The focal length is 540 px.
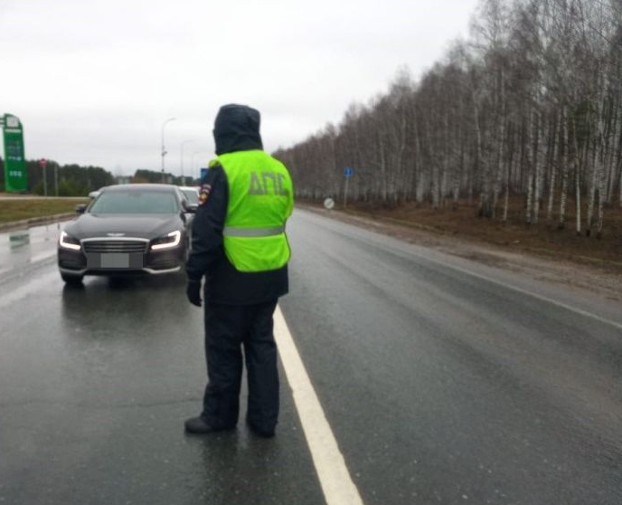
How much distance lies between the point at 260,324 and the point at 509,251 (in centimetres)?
1463

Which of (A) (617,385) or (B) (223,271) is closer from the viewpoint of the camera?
(B) (223,271)

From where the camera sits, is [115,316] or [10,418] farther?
[115,316]

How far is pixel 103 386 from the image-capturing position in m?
4.20

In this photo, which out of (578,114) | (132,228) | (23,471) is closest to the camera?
(23,471)

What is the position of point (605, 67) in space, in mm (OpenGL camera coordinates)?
(9742, 6121, -18118)

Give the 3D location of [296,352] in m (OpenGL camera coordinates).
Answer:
(-0.14, -0.96, -5.19)

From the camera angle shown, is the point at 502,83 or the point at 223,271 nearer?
the point at 223,271

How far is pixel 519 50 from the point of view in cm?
2296

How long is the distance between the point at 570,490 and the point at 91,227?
7340 mm

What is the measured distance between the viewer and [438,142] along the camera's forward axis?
4120cm

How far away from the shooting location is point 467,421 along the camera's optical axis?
12.3ft

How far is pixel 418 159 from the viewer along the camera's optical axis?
46.0 m

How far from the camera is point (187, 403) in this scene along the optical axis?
392 centimetres

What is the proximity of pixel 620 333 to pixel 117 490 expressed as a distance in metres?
5.92

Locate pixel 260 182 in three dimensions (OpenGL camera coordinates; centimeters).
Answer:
(-31, 44, -338)

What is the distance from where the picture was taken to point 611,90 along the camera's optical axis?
19.5 m

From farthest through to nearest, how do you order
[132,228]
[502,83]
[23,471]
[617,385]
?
[502,83] → [132,228] → [617,385] → [23,471]

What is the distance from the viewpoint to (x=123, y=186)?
34.1 feet

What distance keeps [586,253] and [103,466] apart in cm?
1656

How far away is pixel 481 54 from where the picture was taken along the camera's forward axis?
28916mm

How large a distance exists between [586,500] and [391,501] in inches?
40.3

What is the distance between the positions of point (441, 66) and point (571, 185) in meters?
15.4
